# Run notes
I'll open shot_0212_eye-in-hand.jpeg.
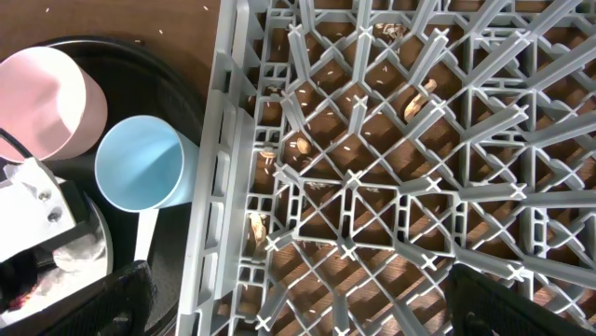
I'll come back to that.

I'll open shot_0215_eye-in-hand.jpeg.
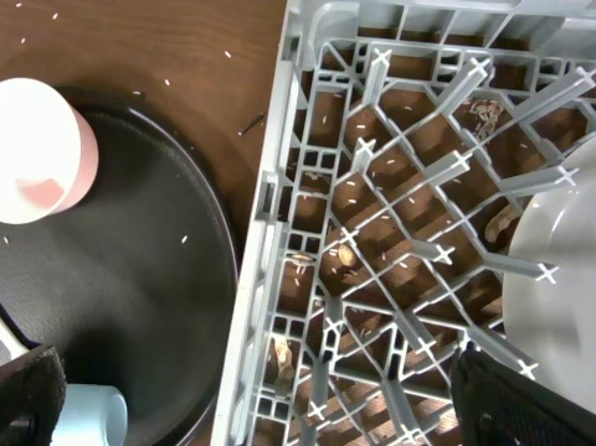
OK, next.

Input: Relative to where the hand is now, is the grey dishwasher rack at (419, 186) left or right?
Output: right
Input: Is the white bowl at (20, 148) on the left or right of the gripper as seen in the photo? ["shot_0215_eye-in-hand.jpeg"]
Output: left
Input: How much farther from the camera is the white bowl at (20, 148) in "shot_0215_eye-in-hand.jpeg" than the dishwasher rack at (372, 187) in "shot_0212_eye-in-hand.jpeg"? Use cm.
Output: 8.2 centimeters
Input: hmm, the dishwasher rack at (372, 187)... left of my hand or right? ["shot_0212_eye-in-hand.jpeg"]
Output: right
